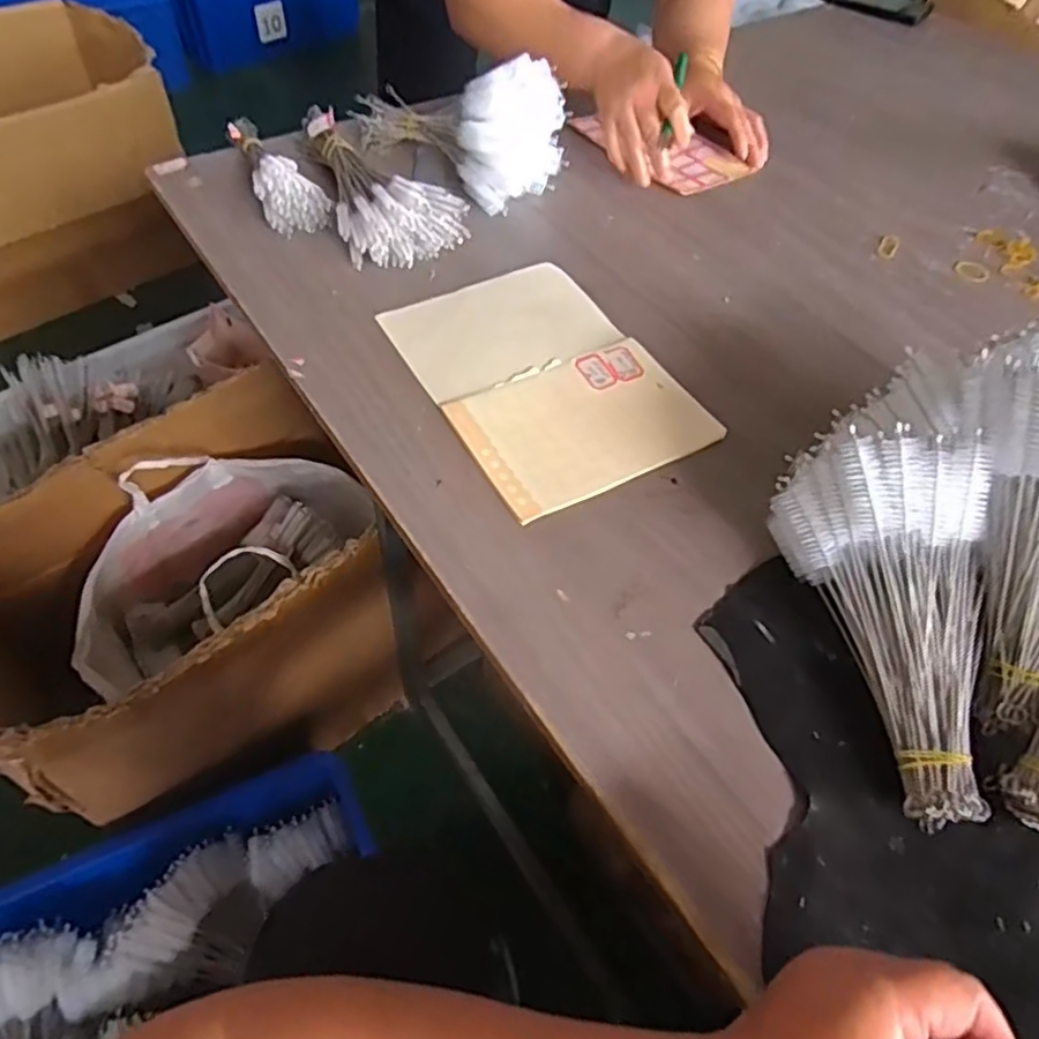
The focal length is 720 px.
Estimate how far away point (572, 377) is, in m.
0.58
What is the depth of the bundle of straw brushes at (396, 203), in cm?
71.6
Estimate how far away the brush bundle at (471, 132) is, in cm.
75.6
